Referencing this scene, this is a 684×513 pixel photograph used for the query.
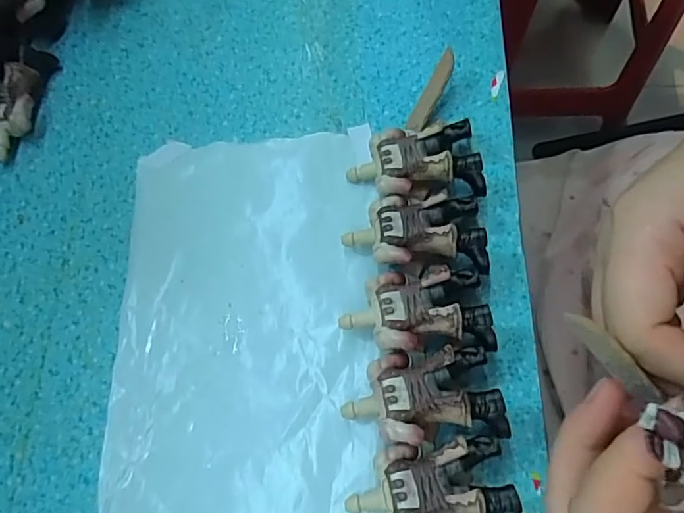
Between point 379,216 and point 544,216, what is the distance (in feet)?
0.722

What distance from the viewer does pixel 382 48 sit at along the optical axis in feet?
0.915

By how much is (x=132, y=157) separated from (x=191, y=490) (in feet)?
0.519

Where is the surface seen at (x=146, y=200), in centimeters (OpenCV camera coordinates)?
(-9.4, -2.7, 25.3)

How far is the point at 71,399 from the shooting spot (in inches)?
8.84

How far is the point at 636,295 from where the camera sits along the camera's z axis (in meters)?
0.167

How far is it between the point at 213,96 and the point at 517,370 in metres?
0.198

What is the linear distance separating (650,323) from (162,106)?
0.238 meters

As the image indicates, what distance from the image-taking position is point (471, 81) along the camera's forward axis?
271 millimetres

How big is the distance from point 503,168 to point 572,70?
1.172 metres

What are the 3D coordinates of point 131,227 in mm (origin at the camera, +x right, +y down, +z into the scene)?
(-100, -14, 251)

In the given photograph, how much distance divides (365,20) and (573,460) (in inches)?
9.16

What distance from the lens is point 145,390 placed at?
0.736 ft

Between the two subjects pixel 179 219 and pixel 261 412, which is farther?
pixel 179 219

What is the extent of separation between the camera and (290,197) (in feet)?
0.821

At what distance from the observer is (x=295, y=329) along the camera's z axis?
0.756ft

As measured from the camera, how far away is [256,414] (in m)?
0.218

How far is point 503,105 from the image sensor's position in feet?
0.875

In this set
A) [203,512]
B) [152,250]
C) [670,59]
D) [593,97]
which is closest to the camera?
[203,512]

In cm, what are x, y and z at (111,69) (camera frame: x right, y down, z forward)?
(-12.2, -9.9, 28.0)

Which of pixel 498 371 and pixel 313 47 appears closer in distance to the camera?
pixel 498 371

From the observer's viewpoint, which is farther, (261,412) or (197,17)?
(197,17)

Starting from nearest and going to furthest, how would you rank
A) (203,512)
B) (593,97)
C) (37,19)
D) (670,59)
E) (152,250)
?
(203,512) → (152,250) → (37,19) → (593,97) → (670,59)
